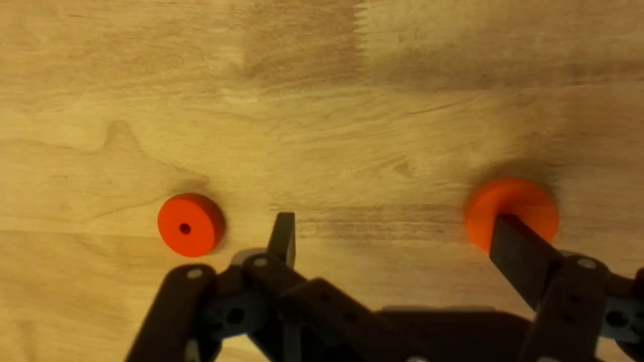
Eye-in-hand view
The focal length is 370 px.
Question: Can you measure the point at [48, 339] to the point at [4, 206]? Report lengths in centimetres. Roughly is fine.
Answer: 11 centimetres

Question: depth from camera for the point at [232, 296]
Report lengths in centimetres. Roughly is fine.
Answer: 11 centimetres

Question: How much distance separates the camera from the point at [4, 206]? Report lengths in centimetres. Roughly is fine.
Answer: 24 centimetres

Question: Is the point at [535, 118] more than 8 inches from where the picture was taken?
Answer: nope

